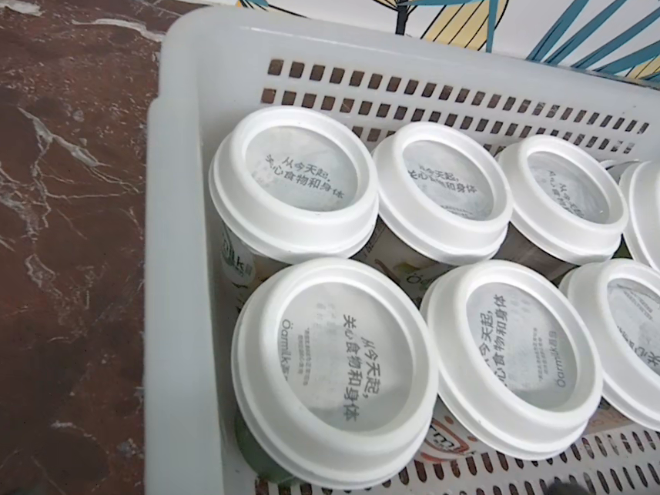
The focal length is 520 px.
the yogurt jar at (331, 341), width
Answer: Around 6.8 centimeters, I'd say.
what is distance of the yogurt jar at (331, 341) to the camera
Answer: I'd estimate 18.3 centimeters.
